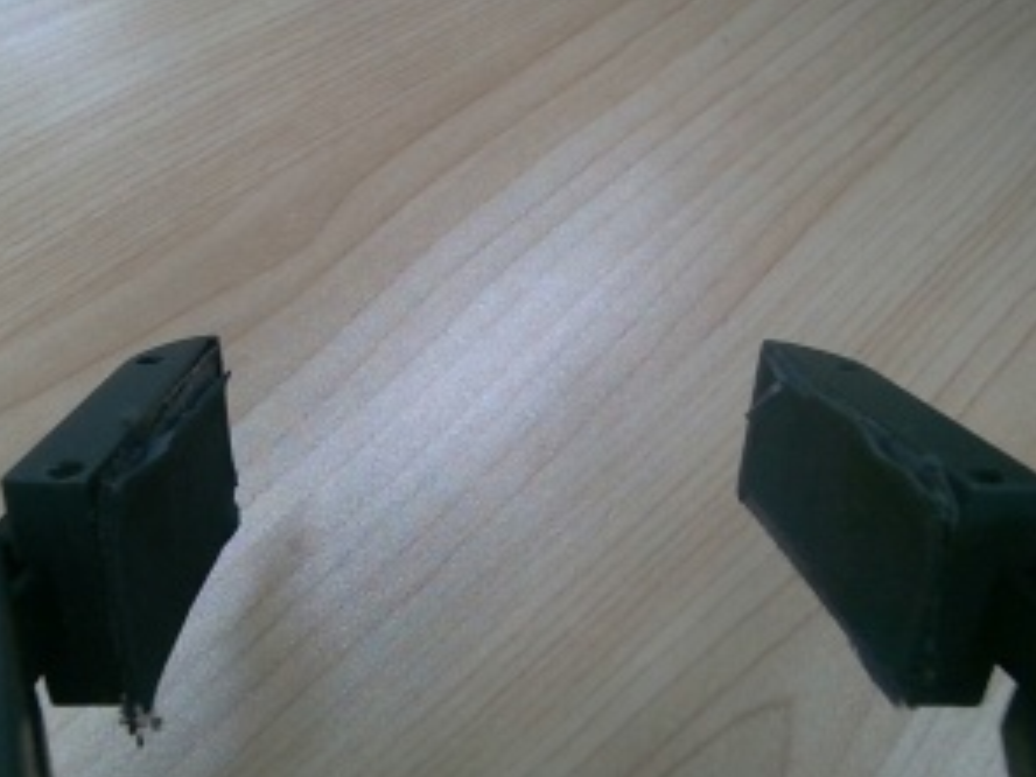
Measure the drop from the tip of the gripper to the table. about 38 mm
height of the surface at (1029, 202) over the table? about 0 mm
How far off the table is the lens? about 134 mm
